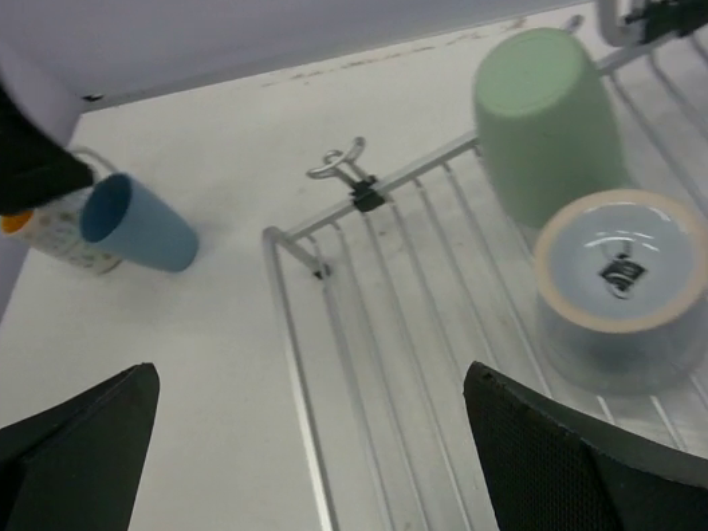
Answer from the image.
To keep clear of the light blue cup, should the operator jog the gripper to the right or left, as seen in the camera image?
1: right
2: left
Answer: 1: right
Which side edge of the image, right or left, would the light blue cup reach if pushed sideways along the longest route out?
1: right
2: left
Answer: 1: right
